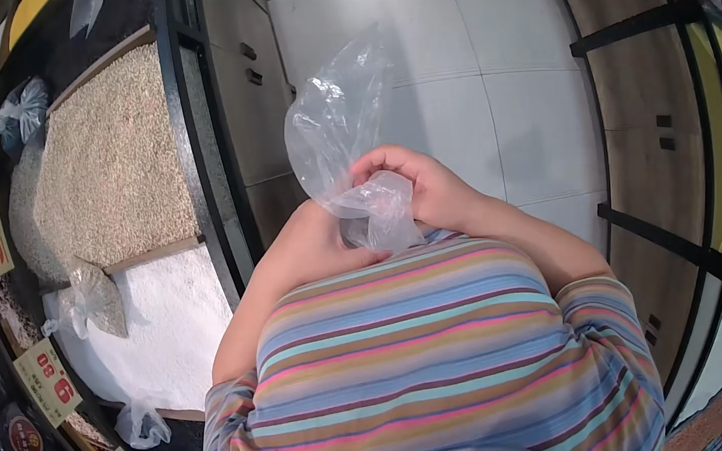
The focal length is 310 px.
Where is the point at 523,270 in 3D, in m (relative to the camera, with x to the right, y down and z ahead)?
(0.135, 0.035, 0.231)

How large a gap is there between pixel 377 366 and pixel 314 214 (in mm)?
161

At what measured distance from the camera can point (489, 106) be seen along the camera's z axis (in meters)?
1.167

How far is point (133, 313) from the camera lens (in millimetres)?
509

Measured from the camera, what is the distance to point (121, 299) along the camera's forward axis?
50.0 centimetres

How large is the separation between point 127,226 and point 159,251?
86 millimetres

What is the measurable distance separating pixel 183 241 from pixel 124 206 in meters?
0.143

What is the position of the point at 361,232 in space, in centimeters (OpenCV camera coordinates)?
(0.1, 0.8, 31.9)

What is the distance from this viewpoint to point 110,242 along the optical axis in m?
0.466

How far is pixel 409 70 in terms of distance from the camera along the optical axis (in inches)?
46.14

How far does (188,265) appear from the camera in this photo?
0.511 m

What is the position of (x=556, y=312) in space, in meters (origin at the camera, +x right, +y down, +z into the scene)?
(0.157, 0.065, 0.207)

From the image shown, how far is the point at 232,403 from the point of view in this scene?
23.8 centimetres

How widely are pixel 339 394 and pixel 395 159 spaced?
207mm

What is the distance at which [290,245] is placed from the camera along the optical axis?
0.994 feet

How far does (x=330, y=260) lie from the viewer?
0.978ft
